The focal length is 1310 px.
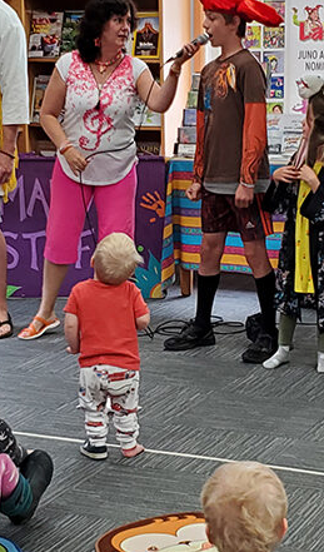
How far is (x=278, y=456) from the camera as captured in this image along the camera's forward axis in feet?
14.0

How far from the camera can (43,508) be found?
3.83 m

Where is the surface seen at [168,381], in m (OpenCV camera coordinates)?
(0.02, 0.41, 5.17)

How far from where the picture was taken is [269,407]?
15.8ft

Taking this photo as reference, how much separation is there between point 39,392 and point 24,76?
63.3 inches

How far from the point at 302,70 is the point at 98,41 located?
1582 mm

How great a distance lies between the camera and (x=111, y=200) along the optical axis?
586 centimetres

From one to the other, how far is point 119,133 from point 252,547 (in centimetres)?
363

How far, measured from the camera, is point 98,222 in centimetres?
597

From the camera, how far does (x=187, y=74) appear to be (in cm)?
732

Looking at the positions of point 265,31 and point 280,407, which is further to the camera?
point 265,31

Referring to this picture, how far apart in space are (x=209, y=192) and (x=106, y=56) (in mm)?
769

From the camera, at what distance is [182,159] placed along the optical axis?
6.62 m

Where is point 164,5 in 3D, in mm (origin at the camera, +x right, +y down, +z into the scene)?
(13, -1425, 6940)

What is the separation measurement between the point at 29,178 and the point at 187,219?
2.66 feet

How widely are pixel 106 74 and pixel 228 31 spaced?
66 centimetres

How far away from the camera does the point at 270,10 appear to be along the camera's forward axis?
18.0ft

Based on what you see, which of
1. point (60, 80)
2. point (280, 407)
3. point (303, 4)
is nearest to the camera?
point (280, 407)

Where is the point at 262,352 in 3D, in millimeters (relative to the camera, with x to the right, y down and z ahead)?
(416, 318, 5448)

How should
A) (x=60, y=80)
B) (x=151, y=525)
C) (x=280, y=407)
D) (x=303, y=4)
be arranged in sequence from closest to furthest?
(x=151, y=525) < (x=280, y=407) < (x=60, y=80) < (x=303, y=4)

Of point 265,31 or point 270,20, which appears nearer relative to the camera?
point 270,20

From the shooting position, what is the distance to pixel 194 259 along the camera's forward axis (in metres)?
6.62

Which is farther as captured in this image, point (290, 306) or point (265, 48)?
point (265, 48)
